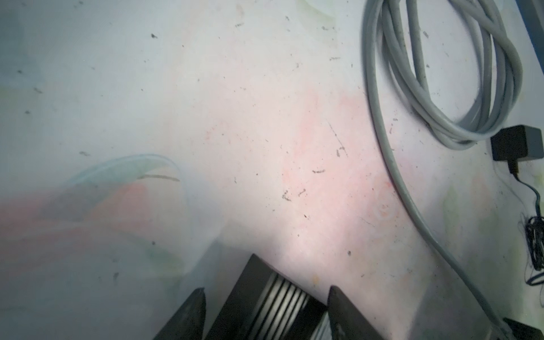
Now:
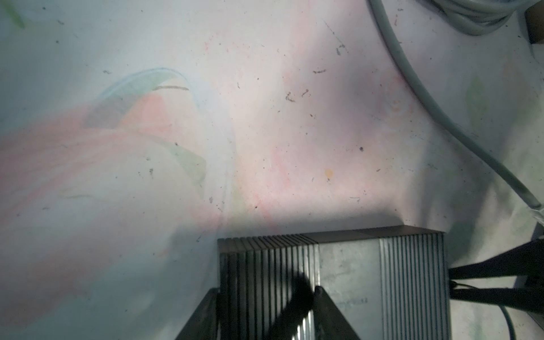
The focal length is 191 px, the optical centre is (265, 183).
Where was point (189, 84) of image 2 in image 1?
[182, 175]
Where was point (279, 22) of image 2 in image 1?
[286, 118]
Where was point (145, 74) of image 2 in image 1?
[131, 160]
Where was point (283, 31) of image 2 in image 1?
[289, 128]
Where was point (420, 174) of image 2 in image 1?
[400, 279]
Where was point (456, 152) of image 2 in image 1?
[432, 257]
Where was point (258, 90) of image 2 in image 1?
[255, 186]
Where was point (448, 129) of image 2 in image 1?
[427, 236]
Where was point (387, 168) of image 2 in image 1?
[371, 273]
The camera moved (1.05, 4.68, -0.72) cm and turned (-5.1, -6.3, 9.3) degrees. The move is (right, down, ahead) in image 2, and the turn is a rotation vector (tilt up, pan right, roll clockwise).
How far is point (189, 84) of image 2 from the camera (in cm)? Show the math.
In image 1: (182, 175)
Lens distortion: small, but non-square pixels can throw off triangulation
Depth ~ 11.1 cm
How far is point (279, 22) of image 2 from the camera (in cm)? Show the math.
In image 1: (286, 118)
Lens distortion: small, but non-square pixels can throw off triangulation
Depth ~ 12.7 cm
